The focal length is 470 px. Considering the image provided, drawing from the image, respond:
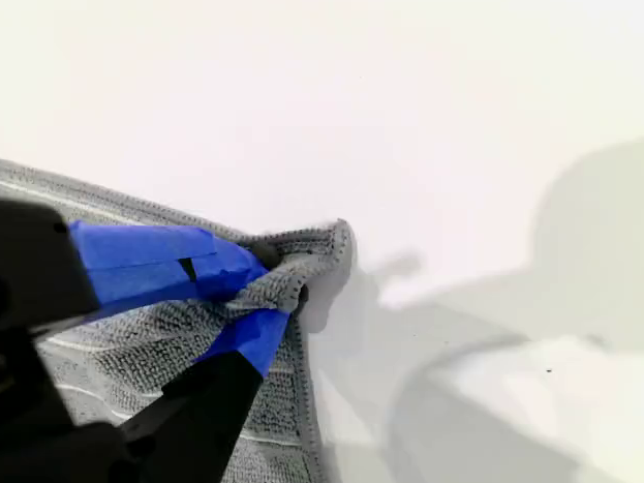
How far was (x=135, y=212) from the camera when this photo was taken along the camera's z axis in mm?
167

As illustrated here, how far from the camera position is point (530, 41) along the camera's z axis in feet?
0.364

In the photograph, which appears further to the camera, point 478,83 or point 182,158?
point 182,158

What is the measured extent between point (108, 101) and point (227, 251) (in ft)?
0.281

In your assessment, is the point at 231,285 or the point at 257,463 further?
the point at 257,463

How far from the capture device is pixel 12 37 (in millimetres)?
171

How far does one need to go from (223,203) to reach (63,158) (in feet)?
0.226

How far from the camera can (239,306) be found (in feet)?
0.401

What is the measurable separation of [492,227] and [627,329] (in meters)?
0.043

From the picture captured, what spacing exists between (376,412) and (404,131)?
0.093 metres

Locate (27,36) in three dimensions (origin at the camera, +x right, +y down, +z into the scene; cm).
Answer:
(-10.7, -7.4, 16.9)

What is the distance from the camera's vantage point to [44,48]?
0.167m

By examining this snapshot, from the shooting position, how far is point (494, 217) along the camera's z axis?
12.6 cm

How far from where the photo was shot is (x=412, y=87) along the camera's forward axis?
0.124 m

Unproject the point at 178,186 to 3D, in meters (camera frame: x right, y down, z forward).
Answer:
(-0.049, -0.019, 0.161)

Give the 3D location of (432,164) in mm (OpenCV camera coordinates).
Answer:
(30, -21, 128)

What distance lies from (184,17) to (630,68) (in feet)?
0.398

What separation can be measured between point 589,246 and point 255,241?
94mm

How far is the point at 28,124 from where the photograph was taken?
0.177 metres

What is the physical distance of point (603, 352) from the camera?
0.414 feet

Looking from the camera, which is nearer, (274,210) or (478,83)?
(478,83)
